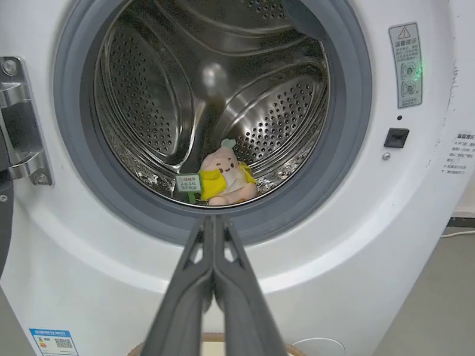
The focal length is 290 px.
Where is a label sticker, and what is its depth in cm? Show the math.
Position in the image: (405, 36)
Endpoints: (403, 24), (412, 105)
Apparent size = √((412 - 403)² + (105 - 24)²) = 81 px
Actual size ≈ 8.1 cm
Depth = focal length × actual size / apparent size = 290 × 8.1 / 81 = 29.0 cm
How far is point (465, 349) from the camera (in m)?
0.628
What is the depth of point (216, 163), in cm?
53.3
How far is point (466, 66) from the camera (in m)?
0.267
